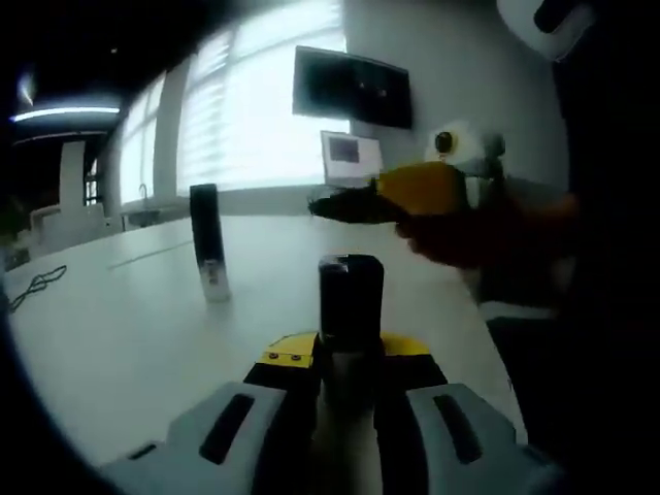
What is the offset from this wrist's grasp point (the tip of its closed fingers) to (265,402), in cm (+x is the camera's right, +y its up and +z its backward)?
(-2.0, 0.0, 7.4)

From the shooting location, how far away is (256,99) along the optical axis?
4.244 ft

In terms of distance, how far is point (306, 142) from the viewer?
127.0 centimetres

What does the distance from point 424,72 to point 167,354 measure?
1.456 m

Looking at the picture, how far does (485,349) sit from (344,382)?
0.124m

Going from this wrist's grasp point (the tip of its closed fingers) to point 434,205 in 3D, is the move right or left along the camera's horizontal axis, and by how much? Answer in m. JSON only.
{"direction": "right", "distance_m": 0.052}

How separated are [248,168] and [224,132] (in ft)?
1.398

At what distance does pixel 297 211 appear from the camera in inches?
54.61

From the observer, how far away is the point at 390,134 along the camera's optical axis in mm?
1069

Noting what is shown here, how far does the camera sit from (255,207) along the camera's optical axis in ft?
4.877

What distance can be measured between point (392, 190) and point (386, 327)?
126 millimetres

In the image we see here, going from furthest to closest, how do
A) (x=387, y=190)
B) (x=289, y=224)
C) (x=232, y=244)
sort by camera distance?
1. (x=289, y=224)
2. (x=232, y=244)
3. (x=387, y=190)

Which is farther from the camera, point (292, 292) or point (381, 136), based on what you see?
point (381, 136)

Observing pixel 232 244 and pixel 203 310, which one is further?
pixel 232 244

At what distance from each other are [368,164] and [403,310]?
3.139 ft

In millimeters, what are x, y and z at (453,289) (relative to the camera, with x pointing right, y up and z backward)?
(143, -63, -238)

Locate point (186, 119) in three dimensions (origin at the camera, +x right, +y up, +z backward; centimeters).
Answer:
(-149.3, 117.6, -152.9)

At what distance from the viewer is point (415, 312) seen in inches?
7.71

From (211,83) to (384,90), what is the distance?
1607 millimetres

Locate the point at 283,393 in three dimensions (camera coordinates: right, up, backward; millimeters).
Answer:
(-18, -50, -57)

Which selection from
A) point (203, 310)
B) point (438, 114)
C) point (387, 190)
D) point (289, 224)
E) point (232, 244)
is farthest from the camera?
point (438, 114)

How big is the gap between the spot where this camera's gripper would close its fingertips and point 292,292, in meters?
0.128

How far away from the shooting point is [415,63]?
91.1cm

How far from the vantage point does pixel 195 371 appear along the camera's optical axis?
4.20 inches

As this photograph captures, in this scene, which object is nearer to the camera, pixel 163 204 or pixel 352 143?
pixel 352 143

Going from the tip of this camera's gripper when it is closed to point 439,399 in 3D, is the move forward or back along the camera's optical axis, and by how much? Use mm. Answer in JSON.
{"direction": "back", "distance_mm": 75}

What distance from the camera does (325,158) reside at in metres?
0.914
